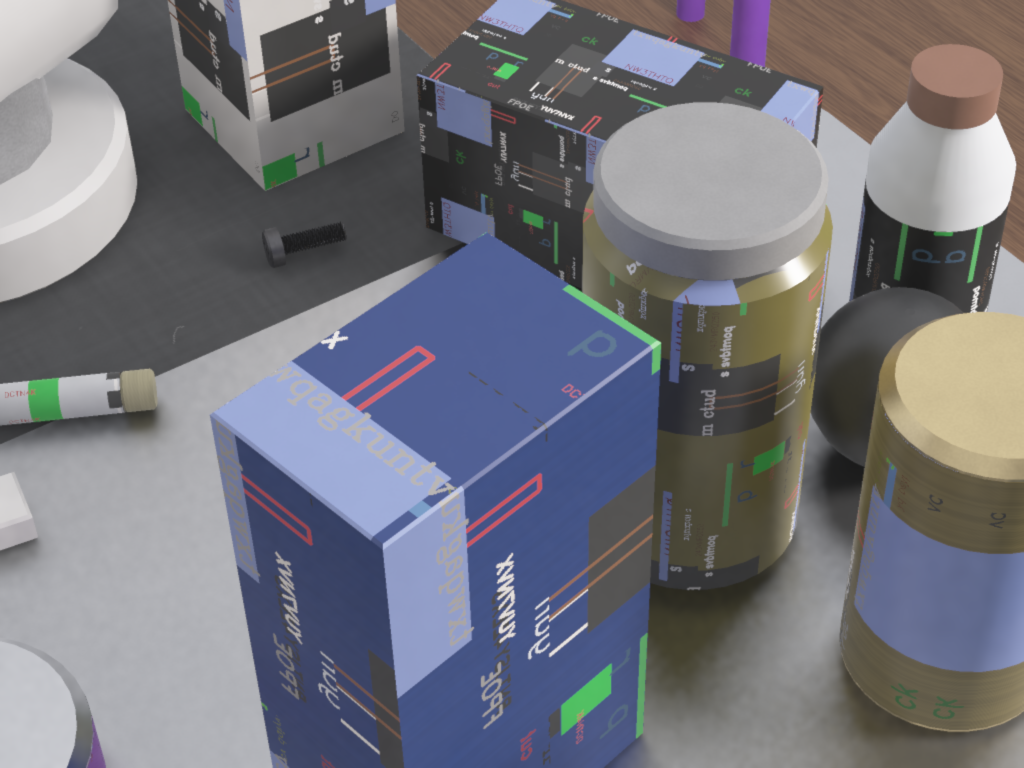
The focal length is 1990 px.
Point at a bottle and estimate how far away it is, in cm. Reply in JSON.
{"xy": [938, 184], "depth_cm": 66.4}
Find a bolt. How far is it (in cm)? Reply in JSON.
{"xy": [299, 241], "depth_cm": 77.4}
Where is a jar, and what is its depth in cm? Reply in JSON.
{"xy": [725, 317], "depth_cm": 56.4}
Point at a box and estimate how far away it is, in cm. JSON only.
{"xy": [451, 526], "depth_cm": 46.9}
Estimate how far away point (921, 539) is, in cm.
55.8
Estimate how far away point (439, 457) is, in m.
0.47
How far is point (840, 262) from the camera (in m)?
0.77
